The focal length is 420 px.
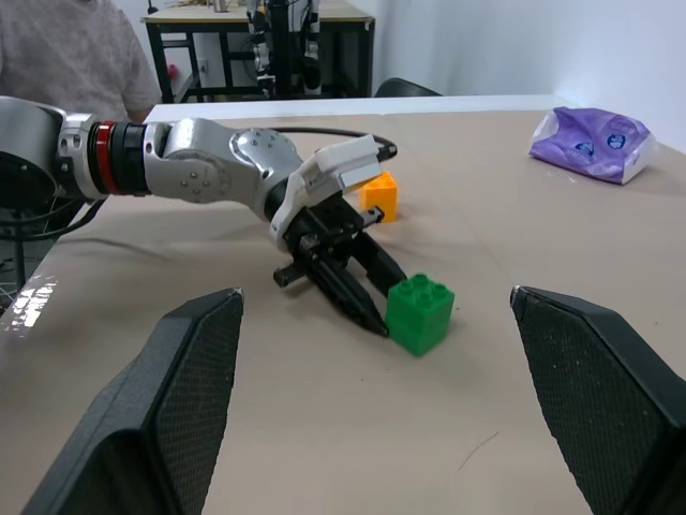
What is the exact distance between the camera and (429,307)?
26.1cm

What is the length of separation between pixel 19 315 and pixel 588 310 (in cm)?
35.4

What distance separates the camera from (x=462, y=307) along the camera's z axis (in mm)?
314

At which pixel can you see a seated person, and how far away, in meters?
[64, 53], 0.891 meters

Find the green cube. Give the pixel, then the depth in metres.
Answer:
(420, 313), 0.260 metres

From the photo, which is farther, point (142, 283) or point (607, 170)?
point (607, 170)

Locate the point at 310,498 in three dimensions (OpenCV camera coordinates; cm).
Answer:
(-1.2, 11.4, 19.8)

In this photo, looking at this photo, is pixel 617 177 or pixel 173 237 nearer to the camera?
pixel 173 237

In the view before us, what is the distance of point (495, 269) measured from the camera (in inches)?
13.93

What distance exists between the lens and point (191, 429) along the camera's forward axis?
0.228 feet

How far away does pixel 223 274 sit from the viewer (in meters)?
0.342

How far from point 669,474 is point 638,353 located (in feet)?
0.056

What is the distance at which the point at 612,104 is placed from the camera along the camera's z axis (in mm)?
711

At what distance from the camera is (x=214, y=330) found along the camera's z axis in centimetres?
8.3

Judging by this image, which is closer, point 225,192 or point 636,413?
point 636,413

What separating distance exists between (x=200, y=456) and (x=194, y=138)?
0.287 meters

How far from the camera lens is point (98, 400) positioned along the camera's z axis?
2.39 inches

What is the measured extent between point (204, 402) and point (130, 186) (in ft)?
0.975

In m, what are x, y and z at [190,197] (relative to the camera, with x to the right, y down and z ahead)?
(-0.117, -0.046, 0.339)
